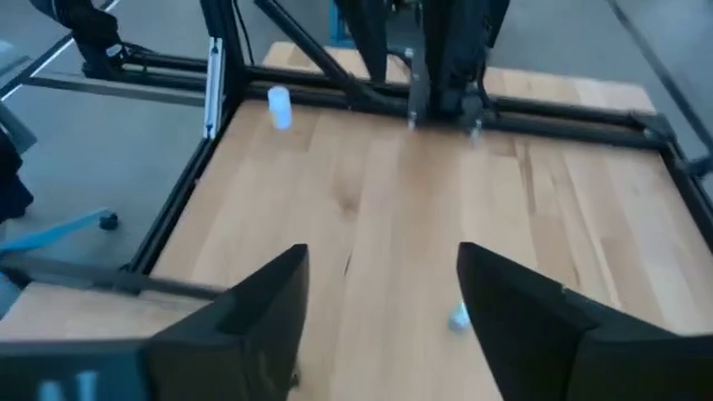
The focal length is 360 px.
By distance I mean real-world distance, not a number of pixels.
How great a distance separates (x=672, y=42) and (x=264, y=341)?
3585 millimetres

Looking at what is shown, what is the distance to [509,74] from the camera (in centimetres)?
71.9

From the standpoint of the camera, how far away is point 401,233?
0.48 metres

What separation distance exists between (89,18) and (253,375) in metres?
0.72

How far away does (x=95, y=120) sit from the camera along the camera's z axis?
1.75 metres

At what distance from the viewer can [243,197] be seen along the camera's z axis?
51.0 cm

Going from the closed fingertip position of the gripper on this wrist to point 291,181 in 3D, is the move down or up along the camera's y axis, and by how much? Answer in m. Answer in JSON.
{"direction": "up", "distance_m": 0.042}

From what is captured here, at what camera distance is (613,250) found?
18.93 inches

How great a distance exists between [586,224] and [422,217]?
9.20 inches

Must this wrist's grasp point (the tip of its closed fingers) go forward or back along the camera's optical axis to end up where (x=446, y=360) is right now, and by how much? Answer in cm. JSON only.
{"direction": "forward", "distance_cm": 27.8}

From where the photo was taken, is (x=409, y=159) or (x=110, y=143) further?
(x=110, y=143)

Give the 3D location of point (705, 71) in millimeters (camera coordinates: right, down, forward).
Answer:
(2307, -819, 2340)

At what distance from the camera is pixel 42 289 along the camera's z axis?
26.7 centimetres

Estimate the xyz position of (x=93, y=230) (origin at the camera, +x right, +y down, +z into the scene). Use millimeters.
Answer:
(-1010, 128, 1379)

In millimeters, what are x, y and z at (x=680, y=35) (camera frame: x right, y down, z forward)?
(2411, -1196, 2636)

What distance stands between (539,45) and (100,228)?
107.31 inches

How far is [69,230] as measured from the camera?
4.417 feet

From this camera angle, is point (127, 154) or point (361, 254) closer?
point (361, 254)

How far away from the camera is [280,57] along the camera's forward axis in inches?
28.29

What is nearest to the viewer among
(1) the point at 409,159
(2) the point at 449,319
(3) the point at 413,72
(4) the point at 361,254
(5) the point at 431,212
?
(2) the point at 449,319

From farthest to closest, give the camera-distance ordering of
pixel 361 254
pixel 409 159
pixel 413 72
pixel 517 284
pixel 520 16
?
pixel 520 16 → pixel 413 72 → pixel 409 159 → pixel 361 254 → pixel 517 284

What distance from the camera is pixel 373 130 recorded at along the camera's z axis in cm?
60.4

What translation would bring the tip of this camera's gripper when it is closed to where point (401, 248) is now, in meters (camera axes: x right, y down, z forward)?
(0.051, 0.049, 0.361)

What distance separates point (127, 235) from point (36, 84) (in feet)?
3.96

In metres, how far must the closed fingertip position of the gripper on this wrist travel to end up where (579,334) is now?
0.06

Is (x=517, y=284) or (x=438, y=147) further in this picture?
(x=438, y=147)

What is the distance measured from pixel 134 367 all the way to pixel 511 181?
578mm
